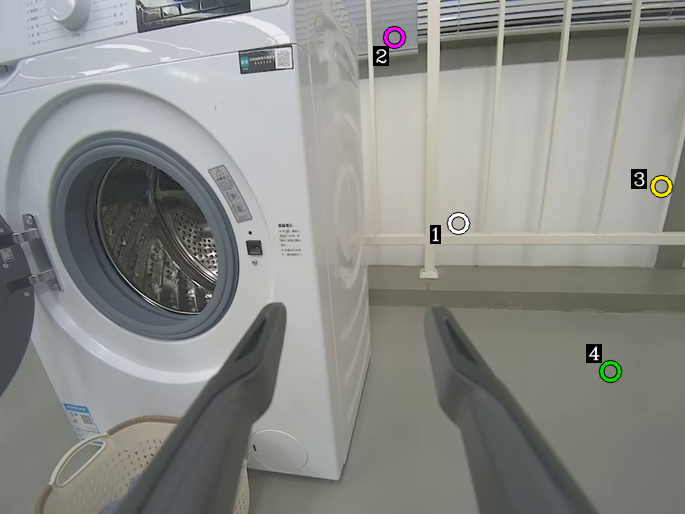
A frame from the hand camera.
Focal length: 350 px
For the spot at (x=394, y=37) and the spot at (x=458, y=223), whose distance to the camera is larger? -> spot at (x=458, y=223)
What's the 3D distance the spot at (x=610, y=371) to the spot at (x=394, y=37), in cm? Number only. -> 105.4
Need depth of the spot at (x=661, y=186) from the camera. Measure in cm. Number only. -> 109.3
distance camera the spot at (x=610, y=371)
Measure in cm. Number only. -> 83.4
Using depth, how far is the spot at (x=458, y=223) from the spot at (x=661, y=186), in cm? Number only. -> 64.4
